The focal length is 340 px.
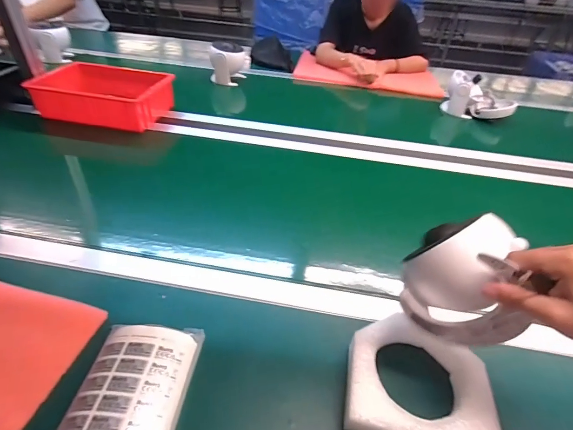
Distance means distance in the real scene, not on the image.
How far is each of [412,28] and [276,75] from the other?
60.0 centimetres

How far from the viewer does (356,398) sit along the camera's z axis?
343 millimetres

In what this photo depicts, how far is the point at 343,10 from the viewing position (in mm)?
1310

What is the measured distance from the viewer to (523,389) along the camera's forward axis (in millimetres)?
429

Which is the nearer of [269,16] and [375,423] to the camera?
[375,423]

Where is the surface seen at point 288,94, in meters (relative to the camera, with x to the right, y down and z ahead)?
(0.008, -0.439, 1.241)

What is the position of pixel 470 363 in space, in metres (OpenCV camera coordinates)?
(0.205, 0.165, 0.378)

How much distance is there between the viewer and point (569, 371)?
1.294 ft

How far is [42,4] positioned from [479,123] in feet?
5.429

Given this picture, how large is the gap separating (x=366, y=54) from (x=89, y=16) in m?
1.360

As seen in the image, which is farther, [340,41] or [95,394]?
[340,41]

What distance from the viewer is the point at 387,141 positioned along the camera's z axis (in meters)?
0.856

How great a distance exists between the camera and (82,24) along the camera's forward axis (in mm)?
1643

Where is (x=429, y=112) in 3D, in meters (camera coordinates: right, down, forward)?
(0.467, -0.336, 1.112)

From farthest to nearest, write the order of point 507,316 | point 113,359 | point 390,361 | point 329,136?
1. point 329,136
2. point 390,361
3. point 113,359
4. point 507,316

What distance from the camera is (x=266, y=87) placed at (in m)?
1.228

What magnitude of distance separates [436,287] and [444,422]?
5.16 inches

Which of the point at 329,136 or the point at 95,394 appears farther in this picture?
the point at 329,136

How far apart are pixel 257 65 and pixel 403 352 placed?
1.189m

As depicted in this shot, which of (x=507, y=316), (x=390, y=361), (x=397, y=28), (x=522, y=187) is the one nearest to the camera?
(x=507, y=316)

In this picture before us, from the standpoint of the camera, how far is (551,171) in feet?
2.687

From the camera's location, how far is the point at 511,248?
13.50 inches

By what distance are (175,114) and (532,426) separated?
3.143 ft
